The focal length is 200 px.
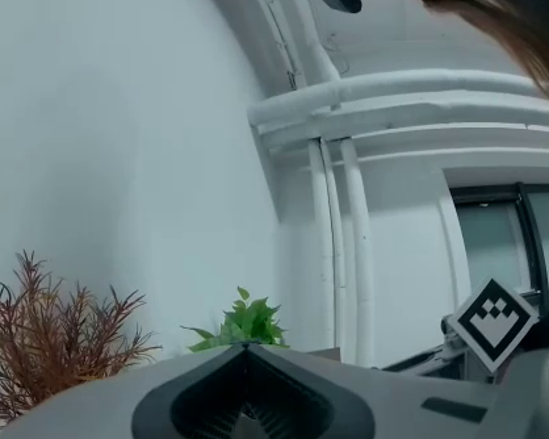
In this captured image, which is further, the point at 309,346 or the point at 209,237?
the point at 309,346

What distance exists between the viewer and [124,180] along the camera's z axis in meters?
0.332

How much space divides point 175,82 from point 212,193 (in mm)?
379

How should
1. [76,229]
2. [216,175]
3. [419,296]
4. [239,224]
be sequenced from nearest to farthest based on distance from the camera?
[76,229], [216,175], [239,224], [419,296]

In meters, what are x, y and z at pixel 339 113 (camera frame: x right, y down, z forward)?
(0.389, -0.625, 1.124)

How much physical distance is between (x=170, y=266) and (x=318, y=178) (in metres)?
0.973

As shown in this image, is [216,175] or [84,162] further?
[216,175]

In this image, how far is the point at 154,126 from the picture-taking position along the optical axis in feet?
1.404

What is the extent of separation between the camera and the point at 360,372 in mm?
61

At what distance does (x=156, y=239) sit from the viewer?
15.43 inches

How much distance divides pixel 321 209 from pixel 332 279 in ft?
1.235

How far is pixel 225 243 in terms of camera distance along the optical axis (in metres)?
0.672

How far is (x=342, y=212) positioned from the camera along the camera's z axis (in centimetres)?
115.3

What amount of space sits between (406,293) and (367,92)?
3.552 ft

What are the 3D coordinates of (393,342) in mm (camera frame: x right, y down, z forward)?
(682, 647, 907)

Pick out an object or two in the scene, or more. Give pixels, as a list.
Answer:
- dried reddish plant [43,339]

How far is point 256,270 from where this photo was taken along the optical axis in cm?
89.9

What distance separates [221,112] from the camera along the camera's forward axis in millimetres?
788
